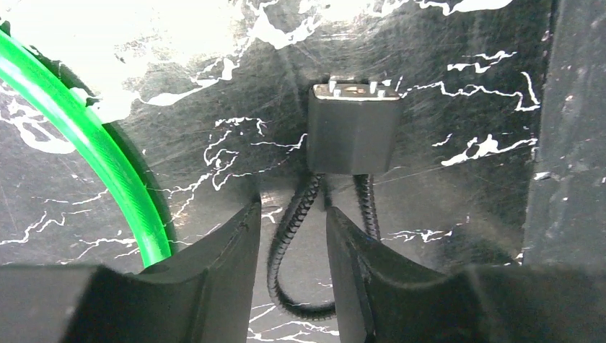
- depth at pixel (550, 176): 16 centimeters.
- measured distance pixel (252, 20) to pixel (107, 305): 11 centimeters.
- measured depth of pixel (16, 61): 11 centimeters.
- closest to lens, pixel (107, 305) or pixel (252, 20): Pixel (107, 305).
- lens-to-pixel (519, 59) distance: 13 centimeters.
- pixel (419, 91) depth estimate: 13 centimeters.
